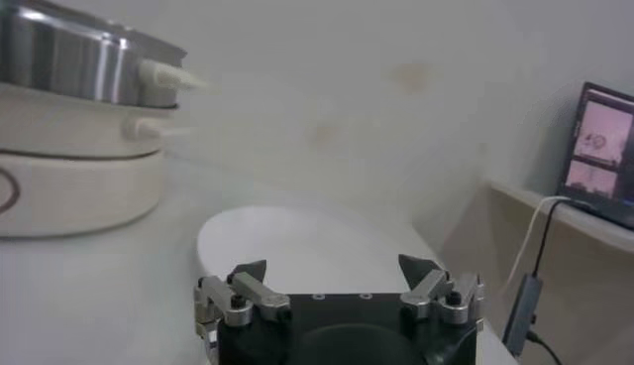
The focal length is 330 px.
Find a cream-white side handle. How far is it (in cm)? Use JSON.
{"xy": [159, 75], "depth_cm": 33.8}
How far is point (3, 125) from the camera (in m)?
0.281
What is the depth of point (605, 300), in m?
0.806
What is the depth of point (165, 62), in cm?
36.7
